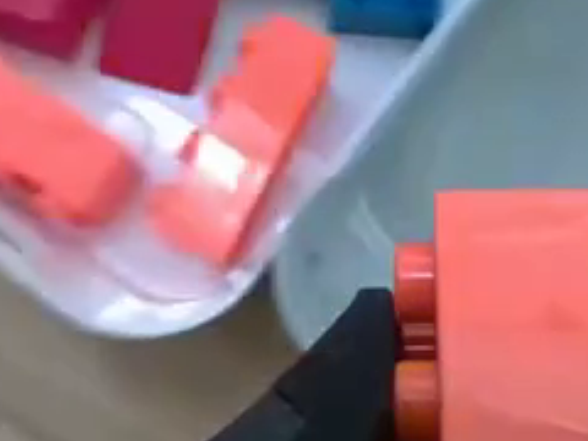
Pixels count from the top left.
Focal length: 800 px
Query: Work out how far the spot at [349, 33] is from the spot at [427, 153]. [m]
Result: Around 0.043 meters.
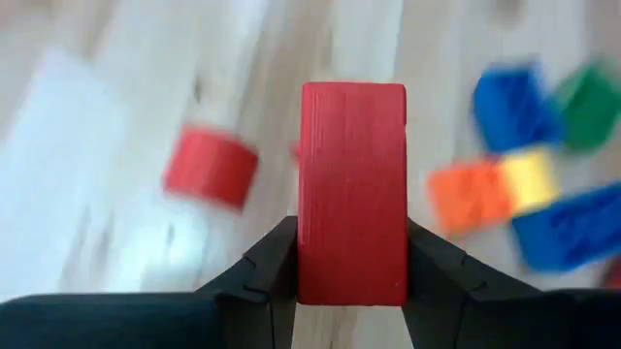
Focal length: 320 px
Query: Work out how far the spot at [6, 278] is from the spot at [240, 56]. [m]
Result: Around 0.144 meters.
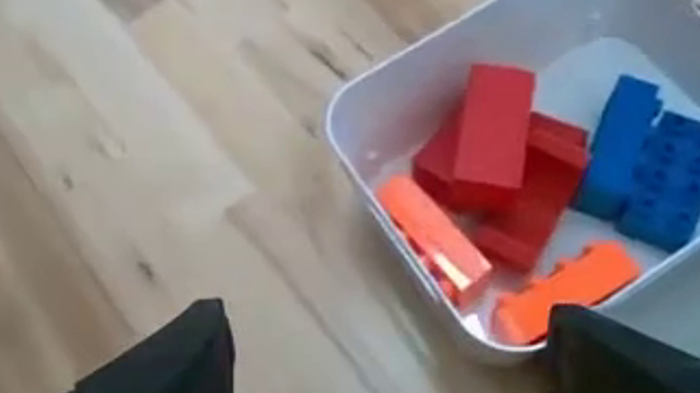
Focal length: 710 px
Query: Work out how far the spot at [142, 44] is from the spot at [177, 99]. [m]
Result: Around 0.049 meters.
